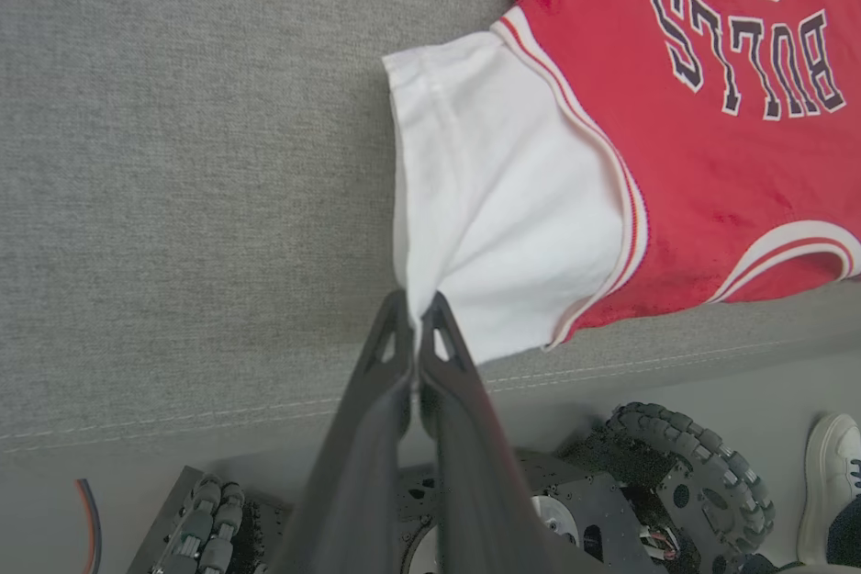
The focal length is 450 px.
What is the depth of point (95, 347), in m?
0.155
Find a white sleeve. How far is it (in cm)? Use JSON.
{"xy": [508, 225], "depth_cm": 14.6}
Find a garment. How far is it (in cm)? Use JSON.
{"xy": [781, 176], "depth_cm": 23.8}
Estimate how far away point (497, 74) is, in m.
0.165
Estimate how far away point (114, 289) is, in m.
0.154
